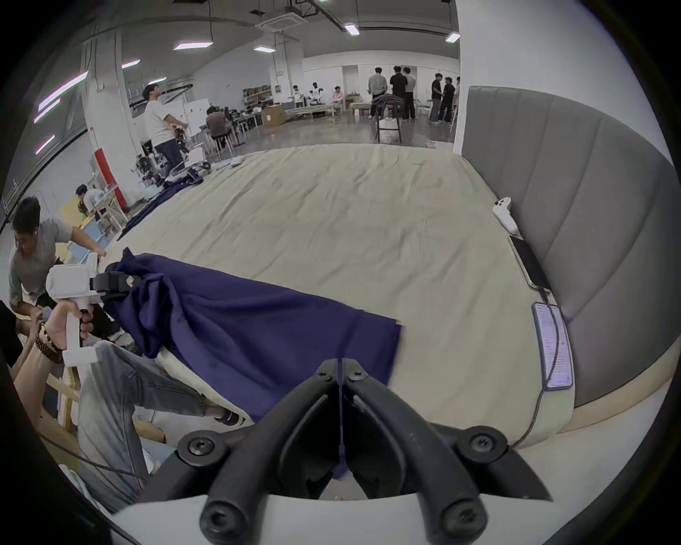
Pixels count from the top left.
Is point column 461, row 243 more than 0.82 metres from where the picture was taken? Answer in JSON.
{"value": false}
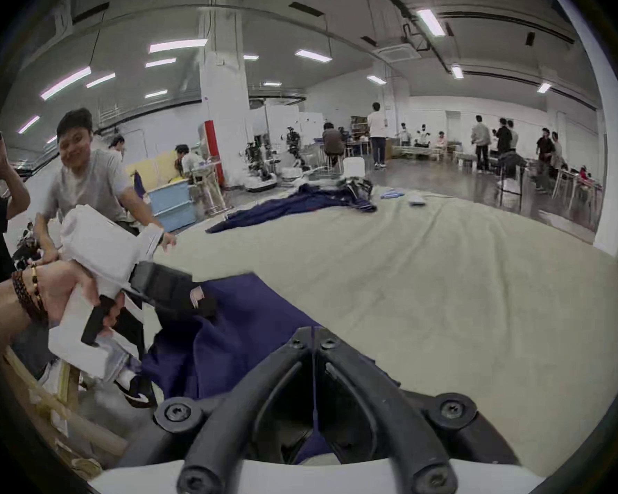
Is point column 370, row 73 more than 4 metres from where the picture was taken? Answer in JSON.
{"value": true}
